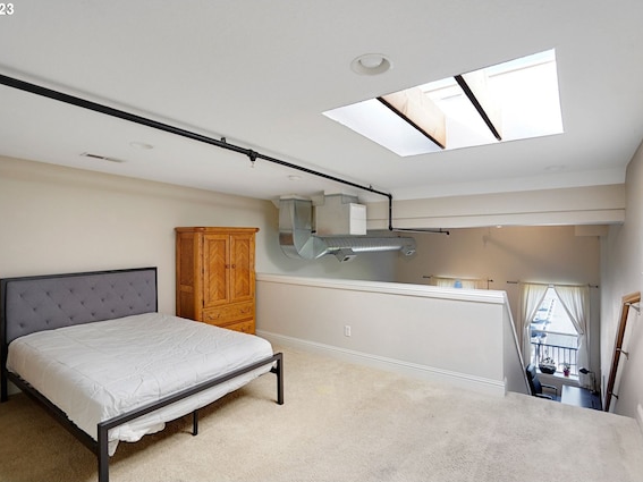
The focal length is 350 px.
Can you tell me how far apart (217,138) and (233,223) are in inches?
114

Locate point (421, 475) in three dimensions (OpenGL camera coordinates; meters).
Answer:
(0.63, -1.48, -2.17)

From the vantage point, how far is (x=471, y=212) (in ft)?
14.3

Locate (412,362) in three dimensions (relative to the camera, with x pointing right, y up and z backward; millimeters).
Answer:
(1003, -1339, -3797)

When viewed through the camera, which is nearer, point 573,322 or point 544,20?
point 544,20

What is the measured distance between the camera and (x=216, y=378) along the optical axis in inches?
105

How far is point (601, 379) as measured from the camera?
6186 mm

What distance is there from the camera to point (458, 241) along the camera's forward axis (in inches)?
339

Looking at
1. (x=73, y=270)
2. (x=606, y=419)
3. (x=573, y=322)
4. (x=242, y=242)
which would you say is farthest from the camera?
(x=573, y=322)

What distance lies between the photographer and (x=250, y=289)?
4.94 m

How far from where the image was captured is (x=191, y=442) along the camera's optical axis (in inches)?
99.5

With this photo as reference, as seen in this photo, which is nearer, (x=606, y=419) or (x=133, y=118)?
(x=133, y=118)

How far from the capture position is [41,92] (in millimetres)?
1549

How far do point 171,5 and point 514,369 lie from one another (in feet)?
14.6

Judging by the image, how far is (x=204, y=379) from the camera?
2.62 metres

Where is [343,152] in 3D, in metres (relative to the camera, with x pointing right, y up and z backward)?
(0.18, 0.75, -2.92)

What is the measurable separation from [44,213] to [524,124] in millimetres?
4436

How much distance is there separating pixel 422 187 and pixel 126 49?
3893 millimetres

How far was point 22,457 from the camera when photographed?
7.74ft

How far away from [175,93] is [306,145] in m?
1.11

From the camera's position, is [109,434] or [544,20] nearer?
[544,20]

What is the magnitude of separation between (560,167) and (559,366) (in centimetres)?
633

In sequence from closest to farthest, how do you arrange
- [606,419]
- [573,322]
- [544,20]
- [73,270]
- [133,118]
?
[544,20] < [133,118] < [606,419] < [73,270] < [573,322]
